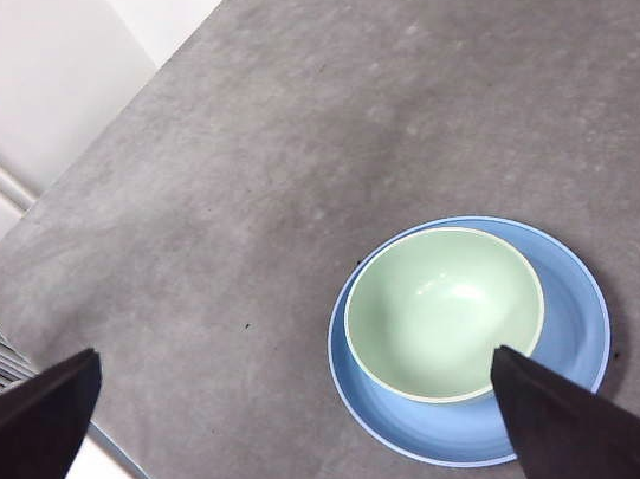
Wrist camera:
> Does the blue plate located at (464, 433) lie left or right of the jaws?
right
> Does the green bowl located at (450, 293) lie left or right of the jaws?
right
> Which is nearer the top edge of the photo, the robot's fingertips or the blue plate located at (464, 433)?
the robot's fingertips
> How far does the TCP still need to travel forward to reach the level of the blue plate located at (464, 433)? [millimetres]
189
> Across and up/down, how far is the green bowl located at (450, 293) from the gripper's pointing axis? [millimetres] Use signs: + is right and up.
[124, -127]
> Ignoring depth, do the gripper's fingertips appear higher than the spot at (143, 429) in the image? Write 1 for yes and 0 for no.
1
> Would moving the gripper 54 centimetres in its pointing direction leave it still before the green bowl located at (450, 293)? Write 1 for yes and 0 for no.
0
